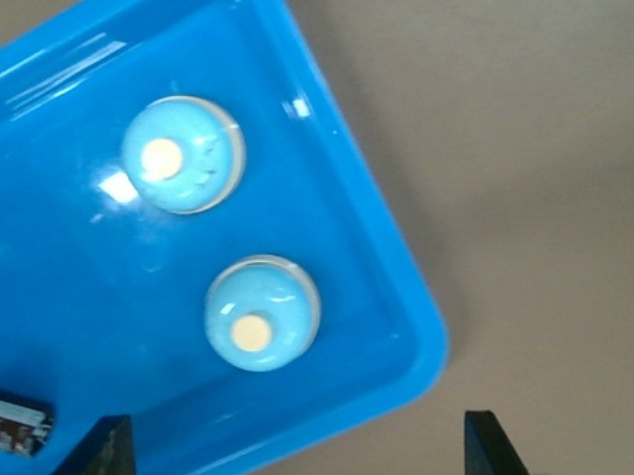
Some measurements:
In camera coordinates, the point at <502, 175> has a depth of 310 millimeters.
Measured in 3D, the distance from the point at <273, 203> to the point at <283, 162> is 24 millimeters.
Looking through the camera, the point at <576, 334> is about 324 millimeters away.
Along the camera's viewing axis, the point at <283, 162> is 318 millimeters out.
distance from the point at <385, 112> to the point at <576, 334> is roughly 169 millimeters
